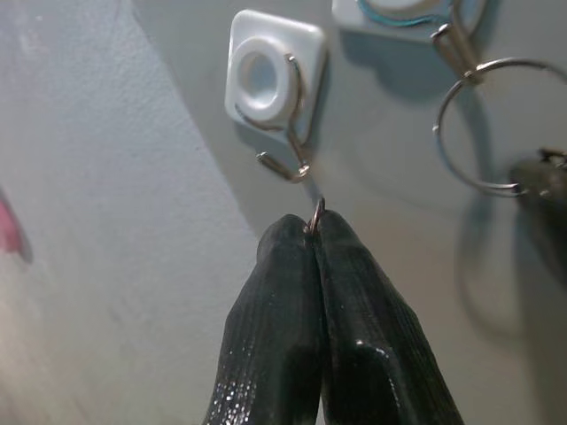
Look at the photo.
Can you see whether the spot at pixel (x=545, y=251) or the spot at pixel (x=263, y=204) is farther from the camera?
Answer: The spot at pixel (x=263, y=204) is further.
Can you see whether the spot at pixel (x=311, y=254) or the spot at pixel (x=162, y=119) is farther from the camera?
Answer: The spot at pixel (x=162, y=119), I'd say.
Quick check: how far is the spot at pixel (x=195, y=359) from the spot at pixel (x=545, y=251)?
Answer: It comes to 22.5 cm.
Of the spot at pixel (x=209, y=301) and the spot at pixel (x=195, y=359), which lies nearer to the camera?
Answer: The spot at pixel (x=209, y=301) is in front.
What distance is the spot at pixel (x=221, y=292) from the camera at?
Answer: Depth: 19.9 cm.
